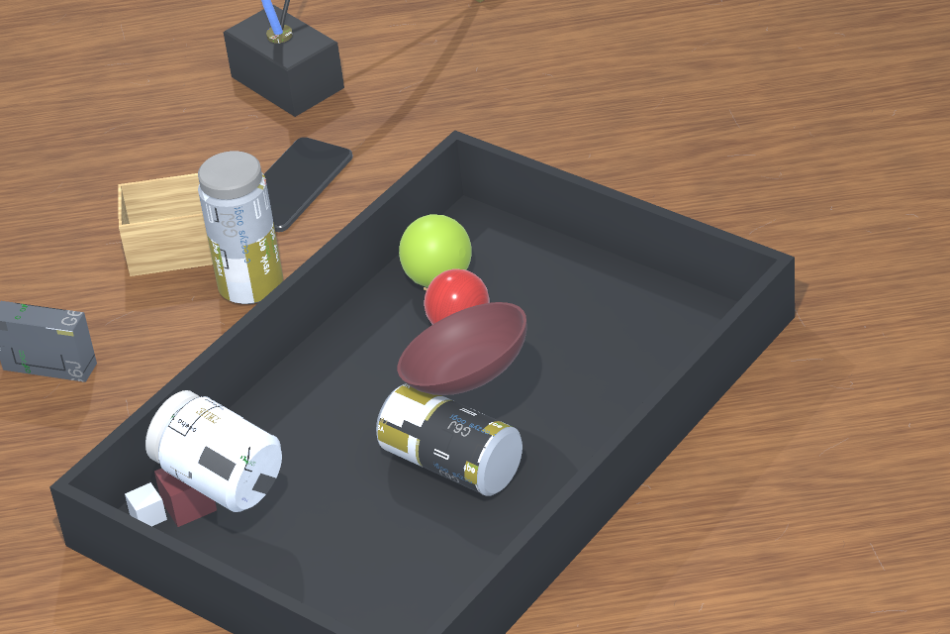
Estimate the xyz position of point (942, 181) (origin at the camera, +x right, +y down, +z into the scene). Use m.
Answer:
(0.473, -0.137, 2.570)

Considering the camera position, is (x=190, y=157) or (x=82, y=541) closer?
(x=82, y=541)

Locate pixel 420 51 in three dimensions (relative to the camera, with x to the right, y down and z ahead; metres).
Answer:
(-0.061, -0.296, 2.827)

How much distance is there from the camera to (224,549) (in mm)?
2263

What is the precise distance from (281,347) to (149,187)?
0.261 metres

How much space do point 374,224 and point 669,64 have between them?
447mm

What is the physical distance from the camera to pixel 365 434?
2360 mm

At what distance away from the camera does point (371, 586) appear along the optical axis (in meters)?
2.212

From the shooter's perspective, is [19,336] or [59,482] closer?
[59,482]

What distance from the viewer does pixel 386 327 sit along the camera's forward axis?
97.32 inches

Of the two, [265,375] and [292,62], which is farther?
[292,62]

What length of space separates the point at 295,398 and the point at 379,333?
4.56 inches

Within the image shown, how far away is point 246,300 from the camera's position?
251.1 centimetres

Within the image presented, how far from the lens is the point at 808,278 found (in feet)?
8.121

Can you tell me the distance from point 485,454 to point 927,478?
0.394 m

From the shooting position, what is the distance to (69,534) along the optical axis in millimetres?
2269

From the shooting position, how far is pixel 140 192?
2589 millimetres
